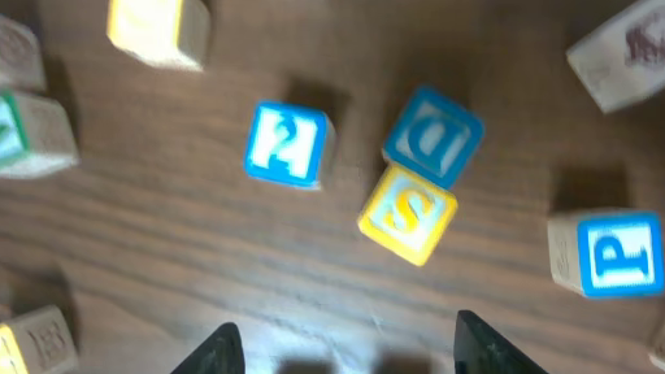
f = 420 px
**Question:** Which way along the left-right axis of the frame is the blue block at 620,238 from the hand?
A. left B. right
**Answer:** B

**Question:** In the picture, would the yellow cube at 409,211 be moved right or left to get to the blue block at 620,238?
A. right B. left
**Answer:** A

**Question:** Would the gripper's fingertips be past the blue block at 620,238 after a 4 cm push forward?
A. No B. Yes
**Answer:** A

